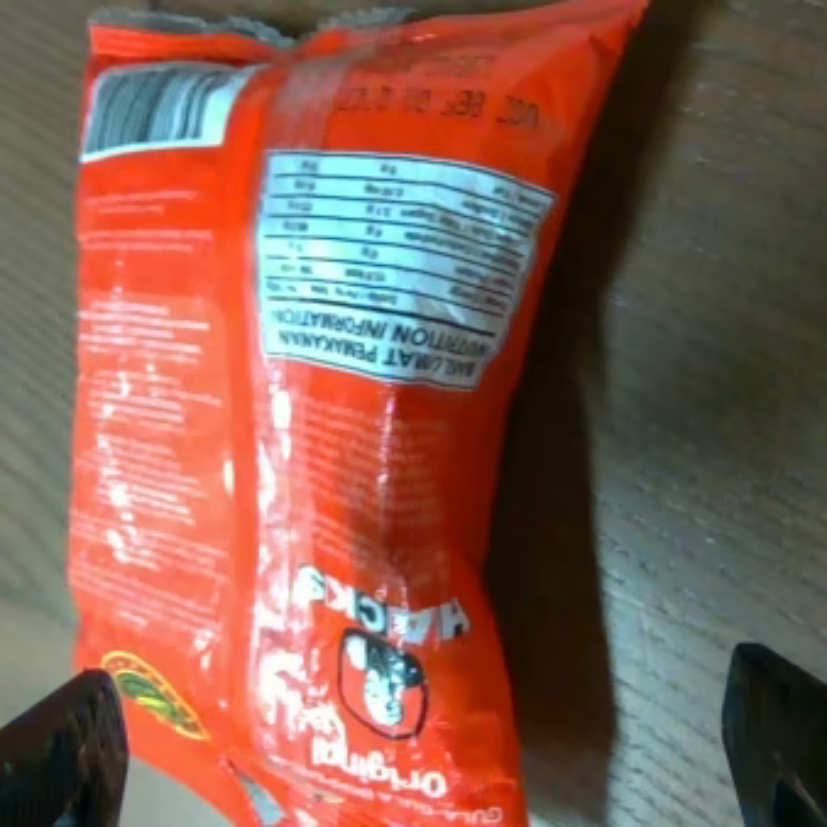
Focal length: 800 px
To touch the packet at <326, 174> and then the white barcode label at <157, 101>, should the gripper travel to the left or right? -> Left
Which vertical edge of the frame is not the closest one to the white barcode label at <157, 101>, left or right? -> Right
